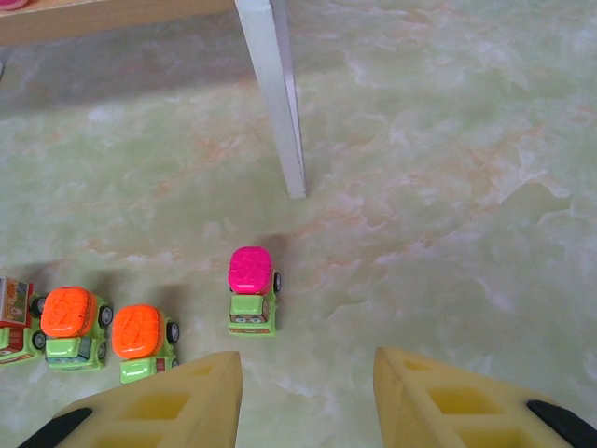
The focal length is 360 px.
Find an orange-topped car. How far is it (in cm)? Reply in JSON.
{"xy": [76, 316], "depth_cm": 21.3}
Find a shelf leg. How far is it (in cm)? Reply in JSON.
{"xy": [264, 18], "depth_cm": 13.2}
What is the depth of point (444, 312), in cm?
22.8
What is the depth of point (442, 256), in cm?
24.2
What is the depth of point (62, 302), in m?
0.22
